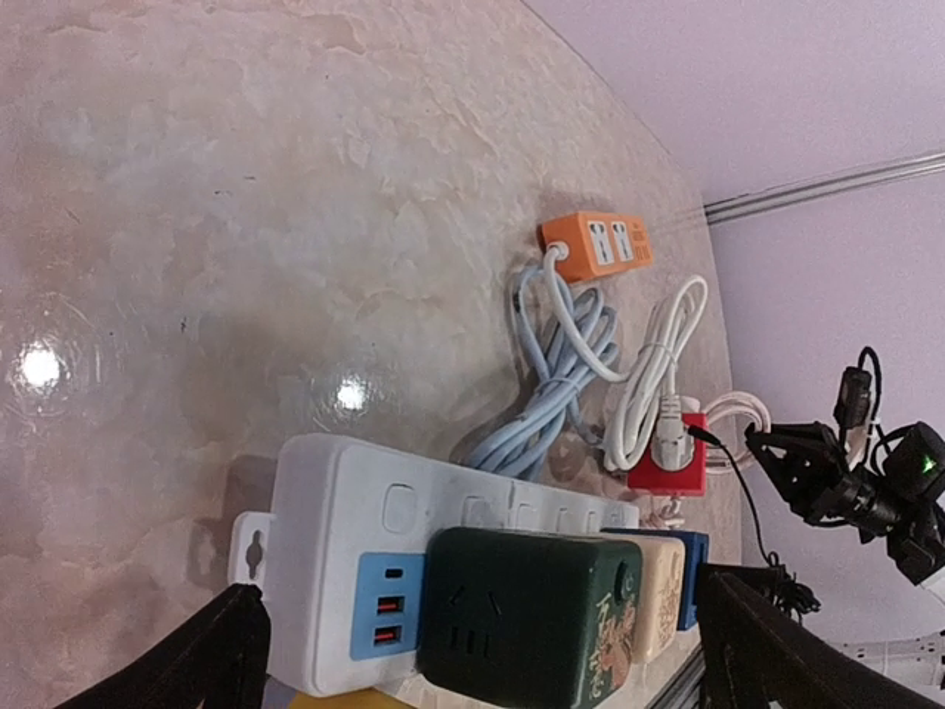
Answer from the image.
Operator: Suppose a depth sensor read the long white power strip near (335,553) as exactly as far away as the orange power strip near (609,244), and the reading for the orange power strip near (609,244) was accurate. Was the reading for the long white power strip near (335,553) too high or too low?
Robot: too high
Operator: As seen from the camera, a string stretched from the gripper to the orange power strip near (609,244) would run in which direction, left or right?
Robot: right
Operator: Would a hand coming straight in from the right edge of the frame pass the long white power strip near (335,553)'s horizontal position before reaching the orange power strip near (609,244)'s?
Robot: no
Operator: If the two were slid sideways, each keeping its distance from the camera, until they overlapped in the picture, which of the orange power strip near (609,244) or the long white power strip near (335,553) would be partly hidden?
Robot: the orange power strip
